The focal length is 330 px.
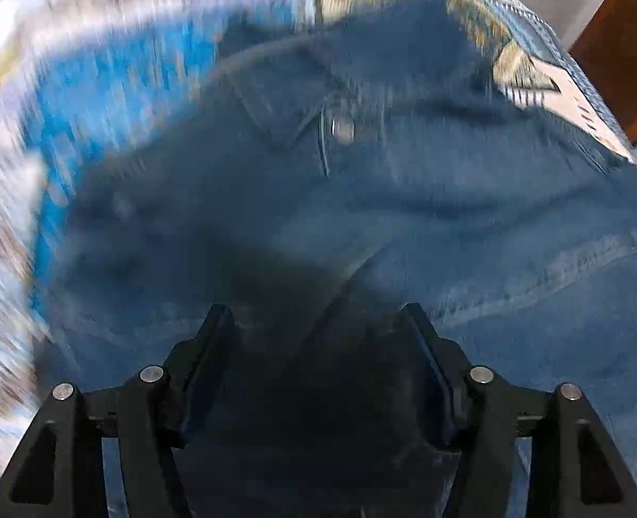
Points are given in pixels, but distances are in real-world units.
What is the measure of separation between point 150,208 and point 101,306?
0.234 ft

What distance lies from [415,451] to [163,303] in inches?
6.05

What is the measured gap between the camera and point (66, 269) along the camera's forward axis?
0.532ft

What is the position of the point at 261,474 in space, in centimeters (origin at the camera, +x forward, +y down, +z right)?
(13.2, 10.7, -2.7)

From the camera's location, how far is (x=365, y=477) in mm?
127

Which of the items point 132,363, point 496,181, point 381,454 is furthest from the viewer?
point 496,181

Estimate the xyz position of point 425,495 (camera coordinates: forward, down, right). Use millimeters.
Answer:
(119, 114, 50)

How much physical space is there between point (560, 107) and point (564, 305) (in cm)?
20.6

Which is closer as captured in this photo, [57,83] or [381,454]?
[381,454]

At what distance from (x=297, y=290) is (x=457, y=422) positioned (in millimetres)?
111

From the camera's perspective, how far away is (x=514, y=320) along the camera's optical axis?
14.9 cm

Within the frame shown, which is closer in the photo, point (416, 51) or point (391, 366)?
point (391, 366)

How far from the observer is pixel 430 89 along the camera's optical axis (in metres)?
0.19

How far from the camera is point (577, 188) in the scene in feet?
0.63

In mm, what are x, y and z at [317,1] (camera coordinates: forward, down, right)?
(203, -208, 0)

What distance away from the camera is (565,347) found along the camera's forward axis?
0.459 feet

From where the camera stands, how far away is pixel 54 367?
0.14 m

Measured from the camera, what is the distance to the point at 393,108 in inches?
7.58

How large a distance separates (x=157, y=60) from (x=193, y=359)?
0.791ft

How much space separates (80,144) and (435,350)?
0.27m

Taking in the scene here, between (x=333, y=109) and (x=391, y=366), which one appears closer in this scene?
(x=391, y=366)

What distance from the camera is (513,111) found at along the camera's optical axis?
0.20m

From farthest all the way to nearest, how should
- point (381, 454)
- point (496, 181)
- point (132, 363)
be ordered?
point (496, 181), point (132, 363), point (381, 454)
